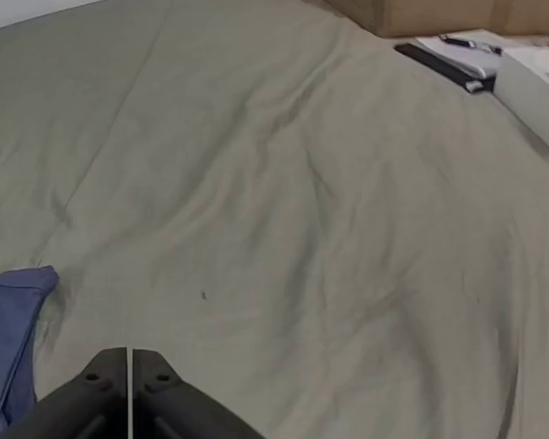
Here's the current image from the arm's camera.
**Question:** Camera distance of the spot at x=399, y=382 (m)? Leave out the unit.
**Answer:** 0.231

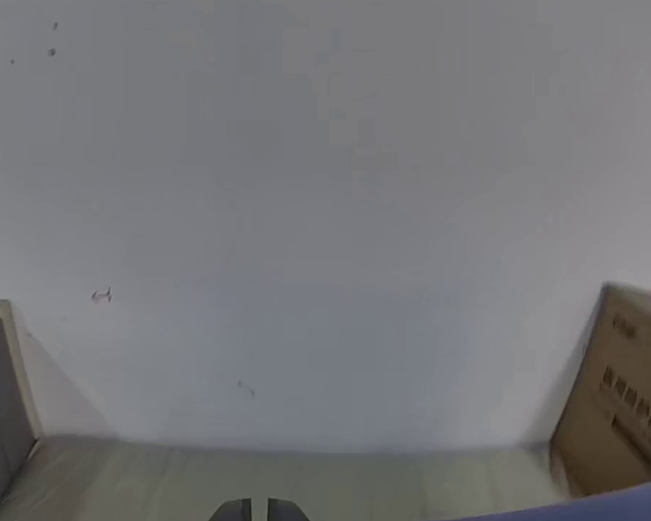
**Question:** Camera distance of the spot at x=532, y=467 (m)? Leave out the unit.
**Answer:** 0.937

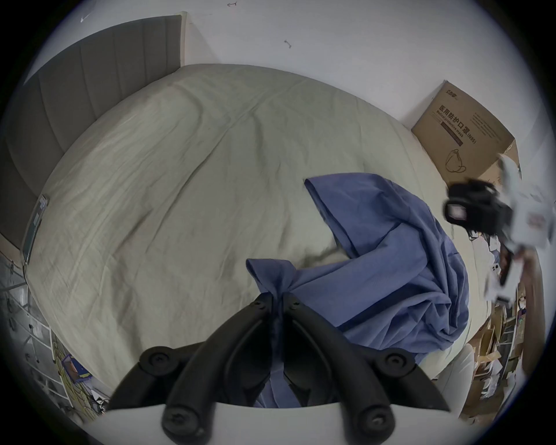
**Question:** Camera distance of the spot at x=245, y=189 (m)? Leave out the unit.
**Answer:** 0.210

